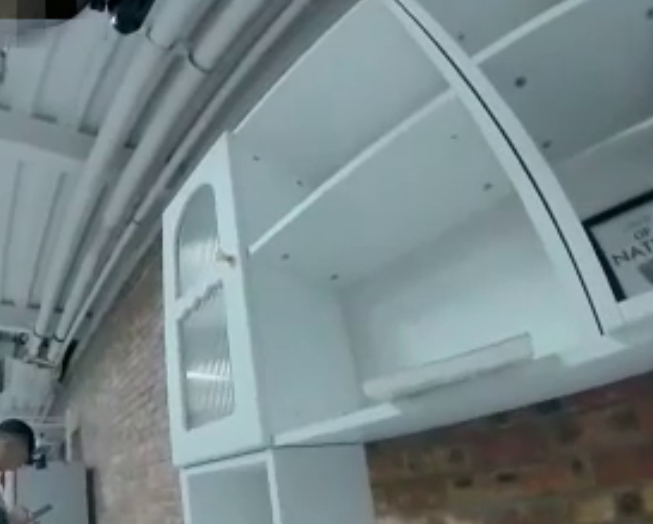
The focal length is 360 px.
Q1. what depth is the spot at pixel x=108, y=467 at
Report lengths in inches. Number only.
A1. 67.7

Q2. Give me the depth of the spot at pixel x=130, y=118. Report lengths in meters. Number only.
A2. 1.314

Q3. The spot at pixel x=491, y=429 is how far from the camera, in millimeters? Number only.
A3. 558

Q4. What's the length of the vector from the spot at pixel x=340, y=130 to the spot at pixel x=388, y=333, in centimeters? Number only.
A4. 46.3

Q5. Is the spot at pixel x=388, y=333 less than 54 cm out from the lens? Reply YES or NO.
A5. NO

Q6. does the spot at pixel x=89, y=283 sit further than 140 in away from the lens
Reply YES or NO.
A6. NO

